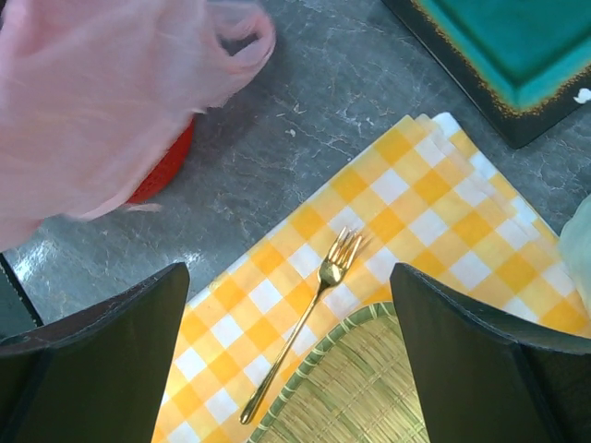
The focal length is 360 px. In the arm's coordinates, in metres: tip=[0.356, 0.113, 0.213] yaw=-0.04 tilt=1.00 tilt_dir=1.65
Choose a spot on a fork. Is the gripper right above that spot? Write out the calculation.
Fork: at (339, 258)
Going straight down, the gripper lands at: (330, 269)
Offset right in the picture ≈ 0.010 m
Offset up in the picture ≈ 0.010 m
Picture right, in the arm's axes = (cos(yaw), sin(yaw)) = (cos(-0.04), sin(-0.04)) = (0.999, -0.040)
Picture up, in the arm's axes = (-sin(yaw), cos(yaw)) = (0.040, 0.999)
Move = offset right · picture right + offset up · picture up = 0.010 · (0.999, -0.040) + 0.010 · (0.040, 0.999) = (0.010, 0.010) m
Target = tip + move = (0.356, 0.113) + (0.010, 0.010) = (0.366, 0.123) m
Distance to move = √(0.010² + 0.010²) = 0.014 m
Lined up (within 0.02 m)? 0.014 < 0.02, so yes
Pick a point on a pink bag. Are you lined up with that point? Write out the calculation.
Pink bag: at (83, 82)
Going straight down, the gripper lands at: (330, 269)
Offset right in the picture ≈ -0.115 m
Offset up in the picture ≈ 0.103 m
Picture right, in the arm's axes = (cos(yaw), sin(yaw)) = (cos(-0.04), sin(-0.04)) = (0.999, -0.040)
Picture up, in the arm's axes = (-sin(yaw), cos(yaw)) = (0.040, 0.999)
Move = offset right · picture right + offset up · picture up = -0.115 · (0.999, -0.040) + 0.103 · (0.040, 0.999) = (-0.111, 0.107) m
Target = tip + move = (0.356, 0.113) + (-0.111, 0.107) = (0.245, 0.220) m
Distance to move = √((-0.111)² + 0.107²) = 0.154 m
Lined up (within 0.02 m)? 0.154 ≥ 0.02, so no
